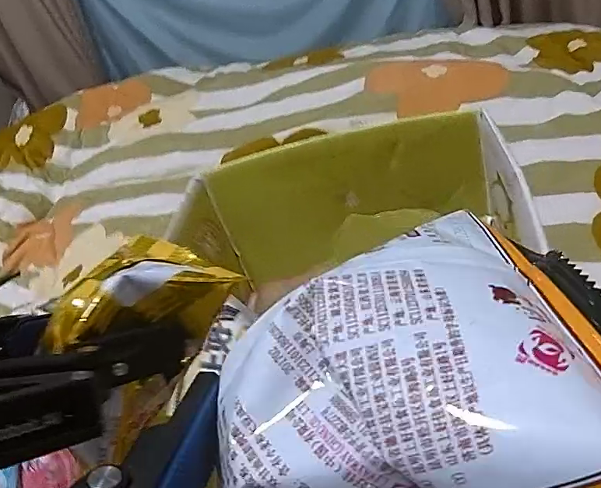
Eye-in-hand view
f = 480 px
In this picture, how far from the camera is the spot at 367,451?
approximately 7.5 centimetres
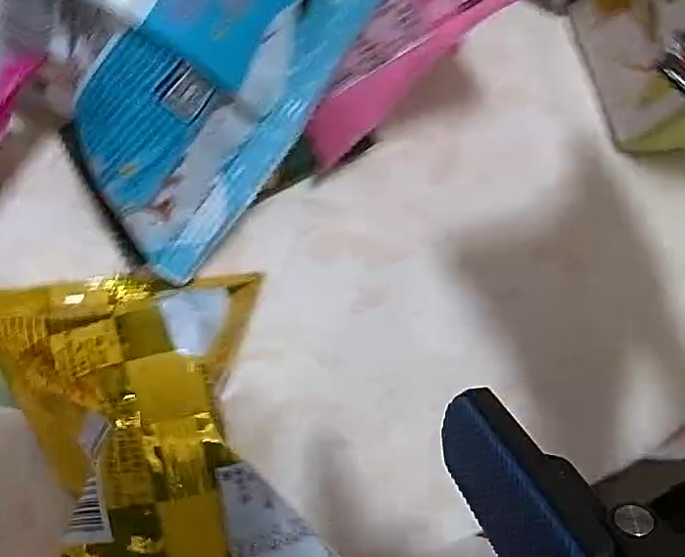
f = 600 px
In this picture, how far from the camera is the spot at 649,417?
approximately 26.0 centimetres
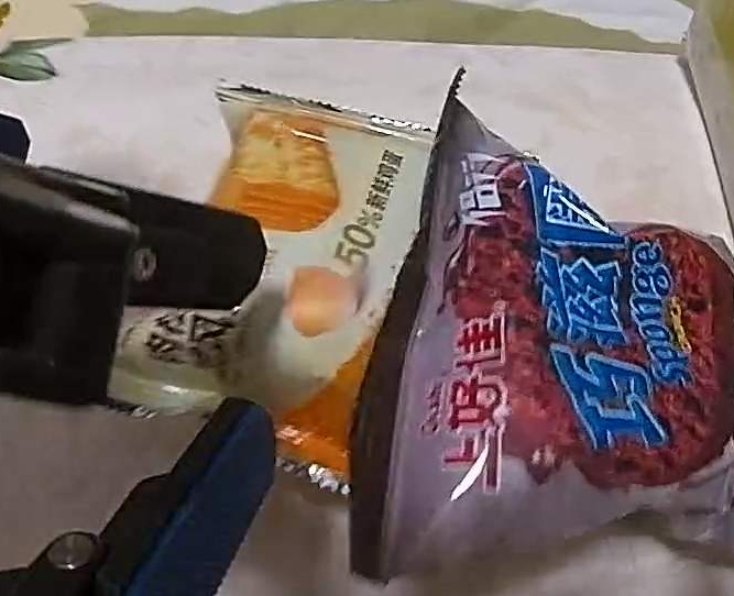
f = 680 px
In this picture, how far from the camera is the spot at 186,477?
approximately 9.5 centimetres
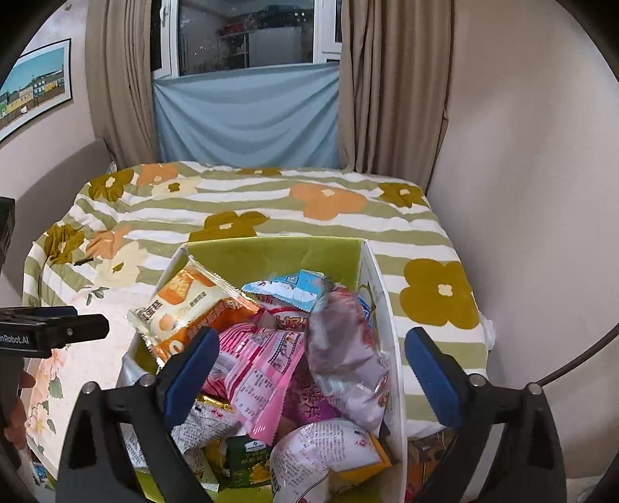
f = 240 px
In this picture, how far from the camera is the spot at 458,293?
approximately 60.5 centimetres
